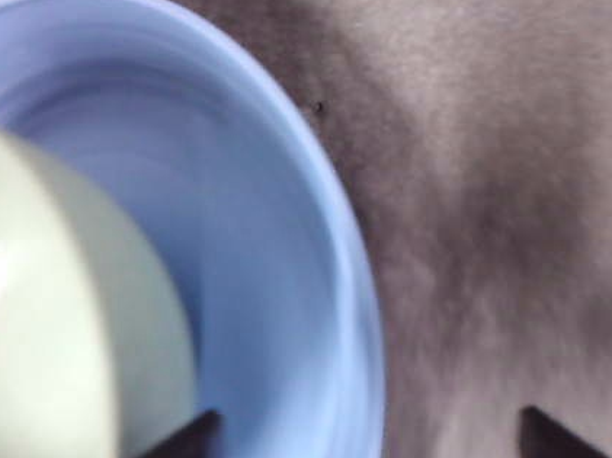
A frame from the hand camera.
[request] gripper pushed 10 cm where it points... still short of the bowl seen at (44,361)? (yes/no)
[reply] No
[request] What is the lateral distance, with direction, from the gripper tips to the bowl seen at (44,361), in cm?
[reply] For the bowl seen at (44,361): 9.4 cm left.
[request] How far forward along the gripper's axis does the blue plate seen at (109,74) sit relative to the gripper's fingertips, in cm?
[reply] About 9.7 cm, forward only.
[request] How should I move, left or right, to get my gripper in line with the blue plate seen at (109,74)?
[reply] Pretty sure it's left.
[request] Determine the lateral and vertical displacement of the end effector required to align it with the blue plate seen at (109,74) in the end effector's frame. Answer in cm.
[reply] Move the gripper 7.6 cm left and 5.6 cm up.
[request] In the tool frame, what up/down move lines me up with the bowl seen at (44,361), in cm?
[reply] The TCP, moving up or down in gripper coordinates to center on the bowl seen at (44,361), needs to go 2.1 cm down.
